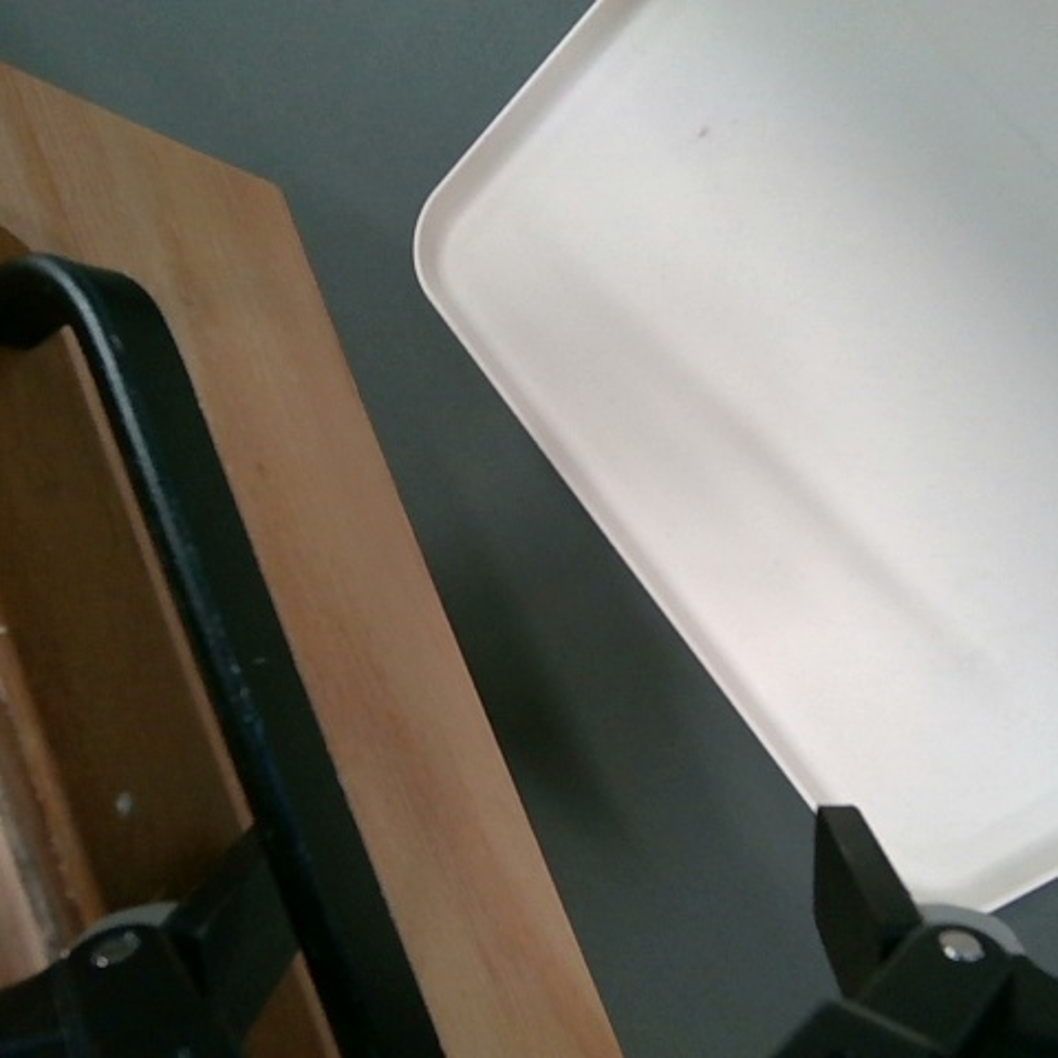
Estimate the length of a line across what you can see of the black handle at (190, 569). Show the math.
Actual size: about 12.0 cm
Edge pixels: (21, 258), (420, 991)
Apparent size = sqrt((420 - 21)^2 + (991 - 258)^2) = 835 px
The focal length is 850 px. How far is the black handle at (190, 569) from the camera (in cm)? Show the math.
Depth = focal length * actual size / apparent size = 850 * 12.0 / 835 = 12.2 cm
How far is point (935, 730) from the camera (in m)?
0.339
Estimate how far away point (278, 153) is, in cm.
42.9
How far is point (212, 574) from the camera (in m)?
0.117
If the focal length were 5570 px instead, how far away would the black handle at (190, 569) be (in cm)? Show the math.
Depth = focal length * actual size / apparent size = 5570 * 12.0 / 835 = 80.0 cm
